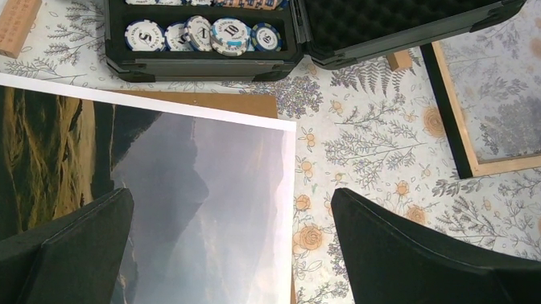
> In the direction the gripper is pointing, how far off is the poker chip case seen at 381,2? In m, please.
0.280
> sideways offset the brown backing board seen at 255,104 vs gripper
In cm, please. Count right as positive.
2.1
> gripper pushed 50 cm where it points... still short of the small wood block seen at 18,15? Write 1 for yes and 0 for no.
0
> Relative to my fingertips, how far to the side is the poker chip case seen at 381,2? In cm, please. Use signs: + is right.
15.6
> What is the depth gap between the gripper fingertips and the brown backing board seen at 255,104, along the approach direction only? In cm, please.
21.9
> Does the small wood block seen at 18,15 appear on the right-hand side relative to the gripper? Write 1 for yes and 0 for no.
0
